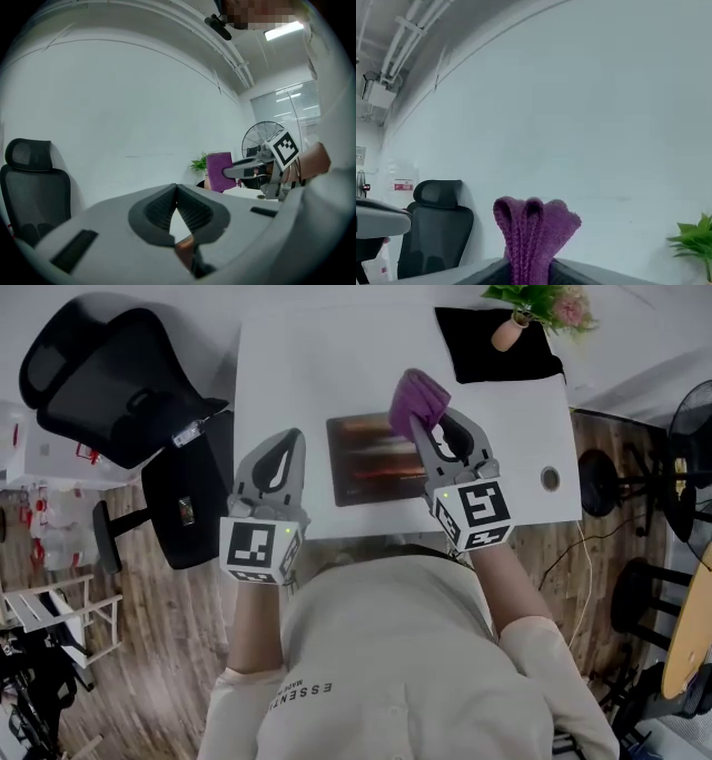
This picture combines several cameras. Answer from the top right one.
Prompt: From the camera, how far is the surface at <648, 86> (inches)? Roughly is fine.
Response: 18 inches.

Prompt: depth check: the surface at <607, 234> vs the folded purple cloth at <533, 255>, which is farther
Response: The surface at <607, 234>.

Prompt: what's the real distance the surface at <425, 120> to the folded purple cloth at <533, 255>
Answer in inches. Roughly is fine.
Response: 68 inches.

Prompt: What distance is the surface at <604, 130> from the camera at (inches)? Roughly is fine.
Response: 19 inches.

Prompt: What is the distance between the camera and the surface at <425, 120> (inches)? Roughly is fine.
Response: 55 inches.

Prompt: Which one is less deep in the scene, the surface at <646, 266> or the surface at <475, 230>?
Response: The surface at <646, 266>.

